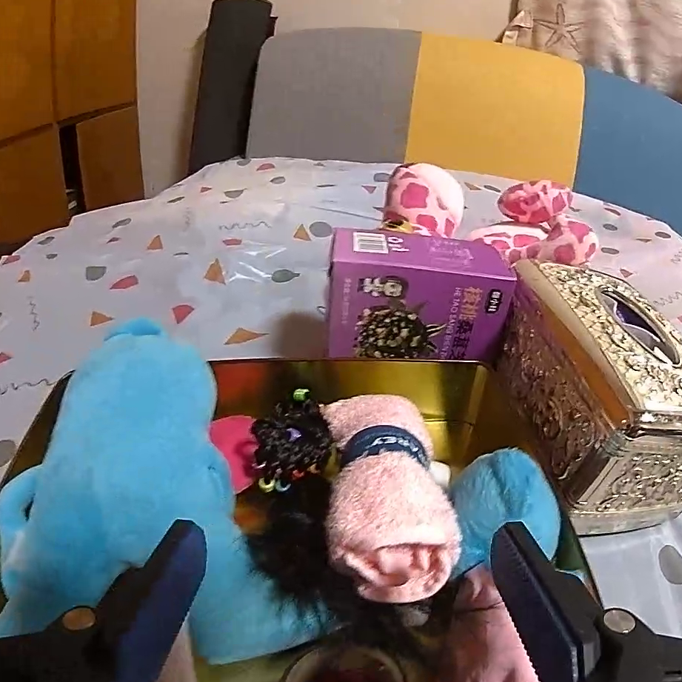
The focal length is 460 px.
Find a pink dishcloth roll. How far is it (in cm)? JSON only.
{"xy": [394, 535], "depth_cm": 15.0}
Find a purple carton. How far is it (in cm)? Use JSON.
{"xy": [406, 295], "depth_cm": 27.1}
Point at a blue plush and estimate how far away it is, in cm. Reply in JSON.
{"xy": [130, 462], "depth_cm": 17.1}
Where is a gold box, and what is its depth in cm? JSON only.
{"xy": [632, 418], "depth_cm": 18.1}
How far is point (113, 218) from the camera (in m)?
0.605
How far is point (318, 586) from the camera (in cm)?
15.5
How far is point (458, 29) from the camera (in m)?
0.853
